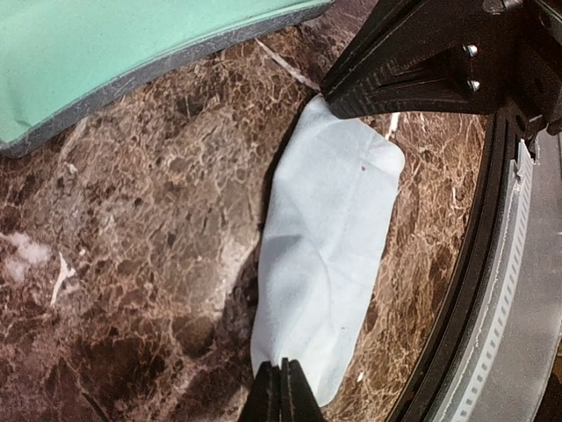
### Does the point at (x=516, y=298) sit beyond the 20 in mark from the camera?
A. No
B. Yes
A

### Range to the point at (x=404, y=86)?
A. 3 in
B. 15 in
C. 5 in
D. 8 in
C

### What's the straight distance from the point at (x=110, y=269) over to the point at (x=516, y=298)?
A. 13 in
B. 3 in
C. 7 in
A

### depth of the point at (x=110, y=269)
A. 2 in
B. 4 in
B

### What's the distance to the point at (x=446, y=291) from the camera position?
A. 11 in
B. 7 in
B

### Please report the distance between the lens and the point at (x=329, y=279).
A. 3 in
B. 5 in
B

